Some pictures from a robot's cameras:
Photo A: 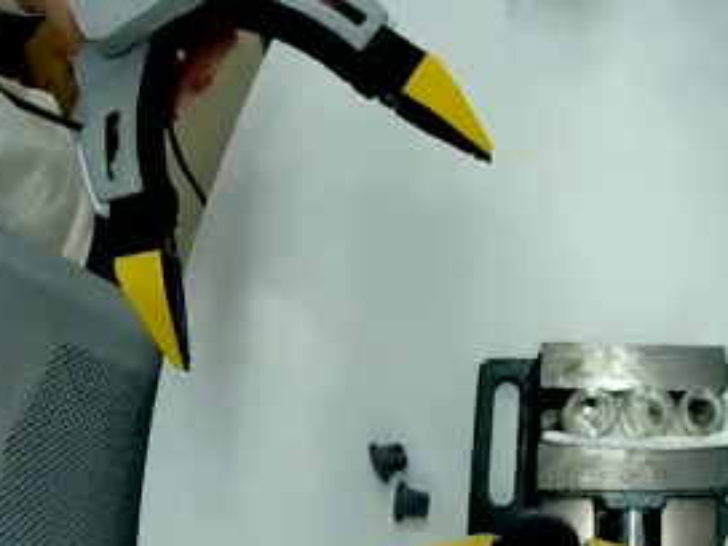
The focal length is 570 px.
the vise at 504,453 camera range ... 245mm
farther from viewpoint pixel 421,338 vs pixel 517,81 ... pixel 517,81
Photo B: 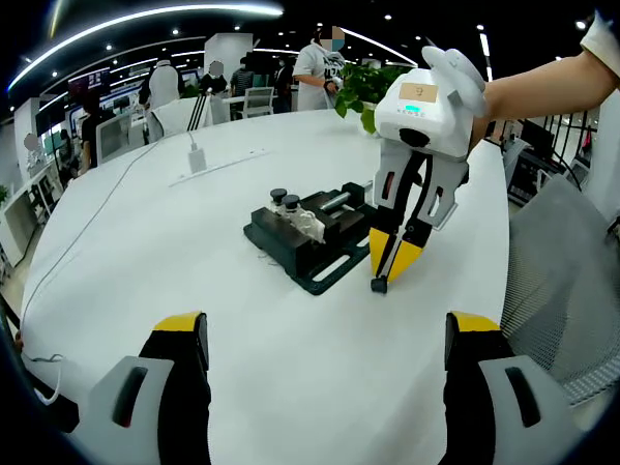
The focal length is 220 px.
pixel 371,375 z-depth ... 141mm
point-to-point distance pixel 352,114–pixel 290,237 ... 1275mm
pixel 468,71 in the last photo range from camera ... 78mm
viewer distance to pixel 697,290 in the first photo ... 251mm
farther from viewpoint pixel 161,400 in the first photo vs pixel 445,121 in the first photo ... pixel 161,400 in the first photo
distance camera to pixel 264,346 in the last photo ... 162mm
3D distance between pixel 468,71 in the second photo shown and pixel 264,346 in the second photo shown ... 247mm
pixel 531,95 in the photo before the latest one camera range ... 331mm
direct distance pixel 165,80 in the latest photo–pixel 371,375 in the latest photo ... 1830mm
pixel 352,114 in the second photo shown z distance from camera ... 1208mm
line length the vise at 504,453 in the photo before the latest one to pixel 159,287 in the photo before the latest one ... 166mm
